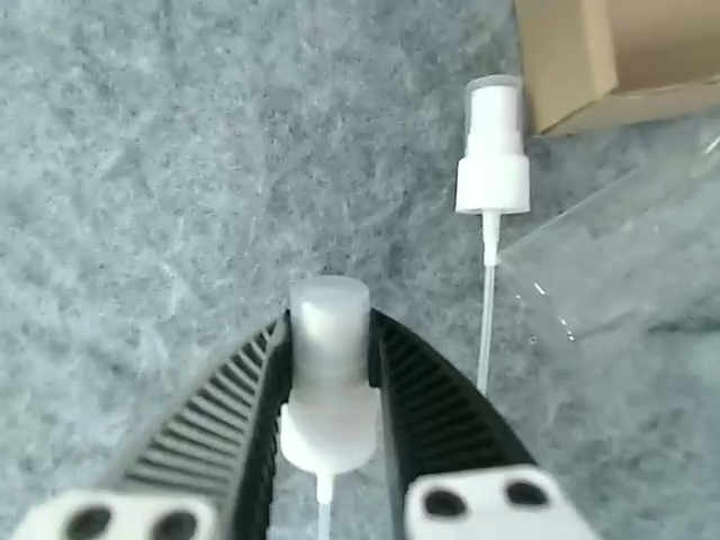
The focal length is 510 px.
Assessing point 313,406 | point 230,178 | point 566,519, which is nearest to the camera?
point 566,519

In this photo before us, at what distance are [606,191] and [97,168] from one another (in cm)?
17.0

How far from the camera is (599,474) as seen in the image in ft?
0.552

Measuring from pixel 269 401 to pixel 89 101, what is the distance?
0.425 ft

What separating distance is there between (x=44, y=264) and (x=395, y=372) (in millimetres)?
133

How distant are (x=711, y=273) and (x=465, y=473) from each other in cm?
13.5

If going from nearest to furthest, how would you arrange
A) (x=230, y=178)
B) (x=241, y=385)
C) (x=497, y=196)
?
1. (x=241, y=385)
2. (x=497, y=196)
3. (x=230, y=178)

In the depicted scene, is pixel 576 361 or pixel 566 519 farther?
pixel 576 361

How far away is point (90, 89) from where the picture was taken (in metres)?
0.171

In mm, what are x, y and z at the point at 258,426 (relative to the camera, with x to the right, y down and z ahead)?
(-19, 28, 94)

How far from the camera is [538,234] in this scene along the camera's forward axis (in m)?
0.168

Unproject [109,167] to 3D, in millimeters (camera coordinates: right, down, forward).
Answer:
(-84, -36, 172)

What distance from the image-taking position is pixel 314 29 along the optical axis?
0.169 m

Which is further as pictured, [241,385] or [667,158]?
[667,158]

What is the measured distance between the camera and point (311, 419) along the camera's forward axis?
13.0 centimetres

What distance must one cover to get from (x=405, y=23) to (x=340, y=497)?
6.30 inches

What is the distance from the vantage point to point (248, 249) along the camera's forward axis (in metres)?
0.171

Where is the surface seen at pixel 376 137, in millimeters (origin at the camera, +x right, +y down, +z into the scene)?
(6, -46, 169)

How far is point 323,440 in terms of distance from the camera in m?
0.131

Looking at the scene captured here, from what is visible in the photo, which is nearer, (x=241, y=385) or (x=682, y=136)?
(x=241, y=385)

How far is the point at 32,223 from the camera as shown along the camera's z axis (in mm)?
173

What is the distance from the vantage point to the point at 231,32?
0.170m

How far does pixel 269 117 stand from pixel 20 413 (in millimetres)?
133
